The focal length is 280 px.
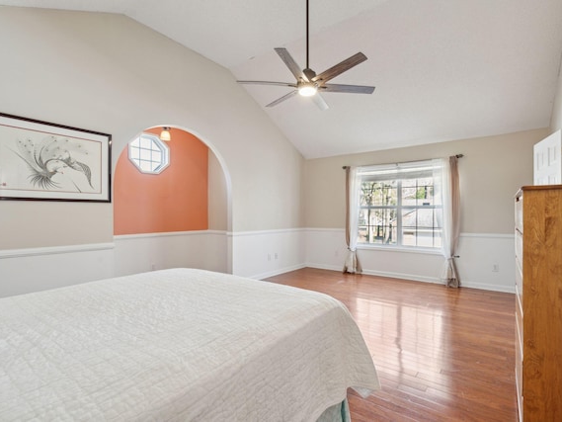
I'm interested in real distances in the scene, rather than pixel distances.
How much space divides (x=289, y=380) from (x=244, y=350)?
243mm

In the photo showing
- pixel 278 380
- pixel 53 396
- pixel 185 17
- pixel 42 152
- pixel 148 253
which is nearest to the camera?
pixel 53 396

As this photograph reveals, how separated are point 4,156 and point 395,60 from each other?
4149mm

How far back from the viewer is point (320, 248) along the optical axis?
19.6ft

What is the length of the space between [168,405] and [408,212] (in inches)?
199

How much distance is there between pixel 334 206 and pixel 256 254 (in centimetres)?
196

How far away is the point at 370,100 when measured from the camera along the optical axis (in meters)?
4.19

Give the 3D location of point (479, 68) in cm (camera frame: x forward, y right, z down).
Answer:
(330, 240, -172)

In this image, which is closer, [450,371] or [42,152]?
[450,371]

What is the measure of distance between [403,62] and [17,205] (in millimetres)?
4330

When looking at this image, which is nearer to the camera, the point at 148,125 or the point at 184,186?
the point at 148,125

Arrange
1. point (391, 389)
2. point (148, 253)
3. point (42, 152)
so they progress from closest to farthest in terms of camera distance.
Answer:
1. point (391, 389)
2. point (42, 152)
3. point (148, 253)

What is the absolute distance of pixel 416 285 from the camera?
178 inches

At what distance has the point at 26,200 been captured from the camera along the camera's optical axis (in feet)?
8.44

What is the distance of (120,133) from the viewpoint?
3197 millimetres

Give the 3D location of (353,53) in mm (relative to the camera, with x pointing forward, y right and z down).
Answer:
(3562, 925, -1999)

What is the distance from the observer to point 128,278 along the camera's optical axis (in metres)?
2.04

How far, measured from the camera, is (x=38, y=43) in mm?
2615

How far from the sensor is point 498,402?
173 centimetres

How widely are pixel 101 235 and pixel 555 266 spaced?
3.57 m

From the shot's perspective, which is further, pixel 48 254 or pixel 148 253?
pixel 148 253

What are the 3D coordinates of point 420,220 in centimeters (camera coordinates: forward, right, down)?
(491, 248, 18)

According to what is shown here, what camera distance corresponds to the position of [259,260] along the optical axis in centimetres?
498
